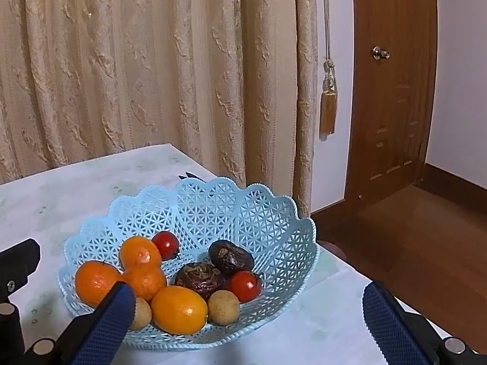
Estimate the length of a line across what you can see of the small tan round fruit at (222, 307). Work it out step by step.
Actual span: about 2.3 cm
Edge pixels: (208, 307), (239, 307)
Span in pixels = 239 - 208 = 31 px
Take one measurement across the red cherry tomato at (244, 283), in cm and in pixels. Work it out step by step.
Actual span: about 2.6 cm
Edge pixels: (235, 273), (256, 297)
Span in pixels = sqrt((256 - 235)^2 + (297 - 273)^2) = 32 px
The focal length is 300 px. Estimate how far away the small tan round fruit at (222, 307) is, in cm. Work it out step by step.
Depth = focal length * actual span / span in pixels = 300 * 2.3 / 31 = 22.3 cm
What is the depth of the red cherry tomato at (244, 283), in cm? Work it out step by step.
Depth = focal length * actual span / span in pixels = 300 * 2.6 / 32 = 24.4 cm
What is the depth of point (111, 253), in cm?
27.1
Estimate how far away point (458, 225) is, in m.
1.624
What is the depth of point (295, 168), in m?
1.073
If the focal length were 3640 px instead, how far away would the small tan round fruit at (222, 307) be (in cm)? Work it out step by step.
Depth = focal length * actual span / span in pixels = 3640 * 2.3 / 31 = 270.1 cm
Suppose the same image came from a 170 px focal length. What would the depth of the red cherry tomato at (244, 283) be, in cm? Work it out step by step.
Depth = focal length * actual span / span in pixels = 170 * 2.6 / 32 = 13.8 cm
